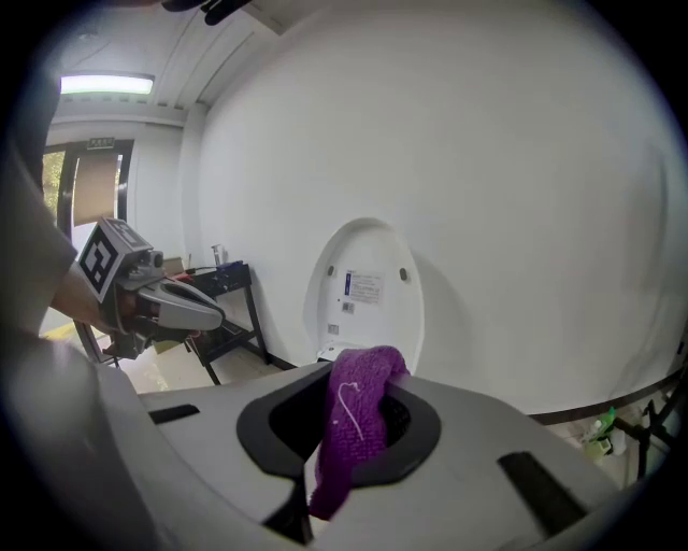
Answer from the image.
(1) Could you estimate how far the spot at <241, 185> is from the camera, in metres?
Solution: Estimated at 0.916 m.
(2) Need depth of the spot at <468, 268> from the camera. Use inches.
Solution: It's 19.1 in away.
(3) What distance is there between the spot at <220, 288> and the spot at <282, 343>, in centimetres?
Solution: It's about 54.6 cm.
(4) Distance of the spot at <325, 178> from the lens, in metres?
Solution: 0.647 m from the camera.
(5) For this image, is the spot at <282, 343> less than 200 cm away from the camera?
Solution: yes
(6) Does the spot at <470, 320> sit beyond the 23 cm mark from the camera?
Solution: yes
